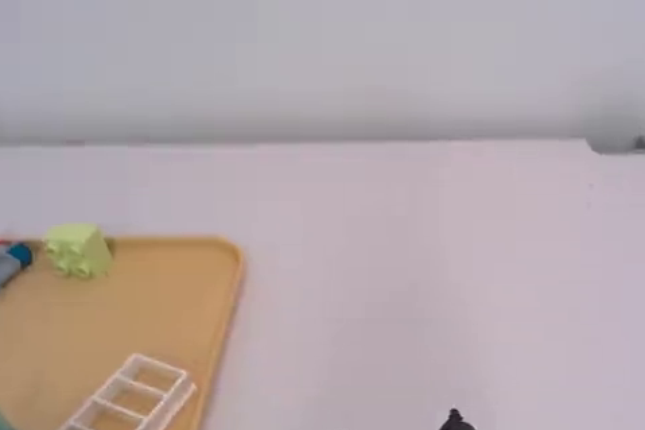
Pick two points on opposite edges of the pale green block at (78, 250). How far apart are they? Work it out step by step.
Actual span ≈ 3.6 cm
Edges: (78, 224), (78, 275)
Apparent span = 275 - 224 = 51 px
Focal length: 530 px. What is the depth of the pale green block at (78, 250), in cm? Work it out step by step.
Distance = focal length × actual span / apparent span = 530 × 3.6 / 51 = 37.4 cm
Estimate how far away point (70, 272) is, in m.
0.368
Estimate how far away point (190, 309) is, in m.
0.348
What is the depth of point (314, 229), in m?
0.421
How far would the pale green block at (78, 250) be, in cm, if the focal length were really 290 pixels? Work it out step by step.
Distance = focal length × actual span / apparent span = 290 × 3.6 / 51 = 20.5 cm
